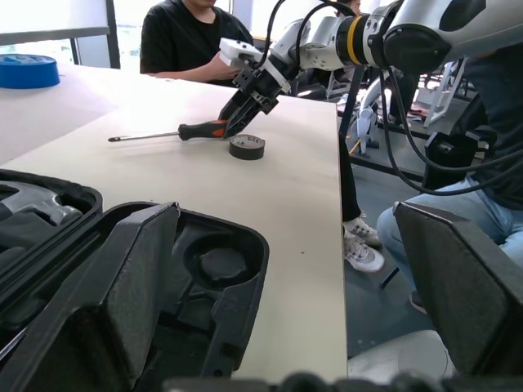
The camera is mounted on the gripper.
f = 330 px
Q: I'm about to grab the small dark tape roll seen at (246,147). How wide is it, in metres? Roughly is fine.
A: Roughly 0.05 m.
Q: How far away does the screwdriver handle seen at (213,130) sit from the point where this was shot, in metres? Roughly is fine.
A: Roughly 0.48 m.
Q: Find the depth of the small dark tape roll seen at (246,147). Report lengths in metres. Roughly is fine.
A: Roughly 0.44 m.
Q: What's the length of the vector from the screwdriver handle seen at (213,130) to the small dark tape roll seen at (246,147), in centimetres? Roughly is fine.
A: Roughly 7 cm.
